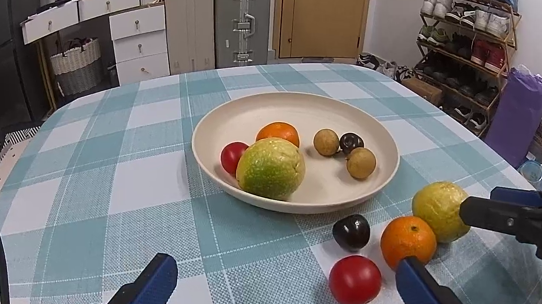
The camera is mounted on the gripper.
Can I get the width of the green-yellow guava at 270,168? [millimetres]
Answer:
Around 57 millimetres.
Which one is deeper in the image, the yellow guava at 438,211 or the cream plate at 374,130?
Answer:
The cream plate.
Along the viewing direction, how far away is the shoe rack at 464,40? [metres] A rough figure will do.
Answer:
Around 1.38 metres.
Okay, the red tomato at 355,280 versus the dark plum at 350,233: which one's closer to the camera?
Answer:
The red tomato.
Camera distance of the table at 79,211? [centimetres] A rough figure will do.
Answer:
Around 22 centimetres.
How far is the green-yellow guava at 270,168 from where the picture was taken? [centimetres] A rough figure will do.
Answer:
Around 21 centimetres.
